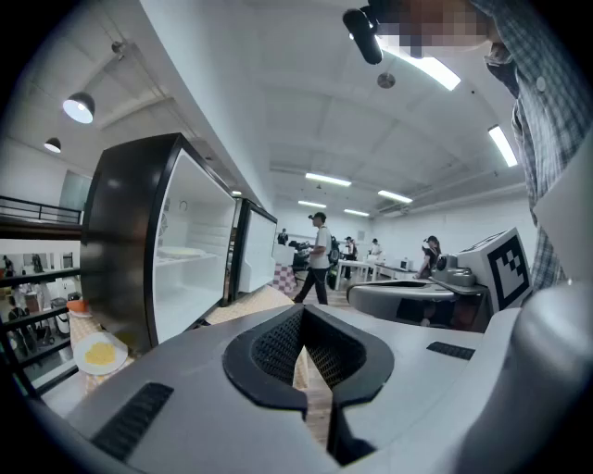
<question>Which one is farther, camera-wise: the spot at <274, 203> or the spot at <267, 181>?</question>
<answer>spot at <274, 203></answer>
<question>Which one is farther, camera-wise: the spot at <297, 229> or the spot at <236, 144>?</question>
<answer>spot at <297, 229></answer>
<question>Which one is farther, camera-wise: the spot at <284, 361> or the spot at <317, 131>?</question>
<answer>spot at <317, 131></answer>
<question>In the actual world, the spot at <317, 131> is how far from the spot at <363, 147> (centimeters)? Digits only.</question>
<answer>115</answer>
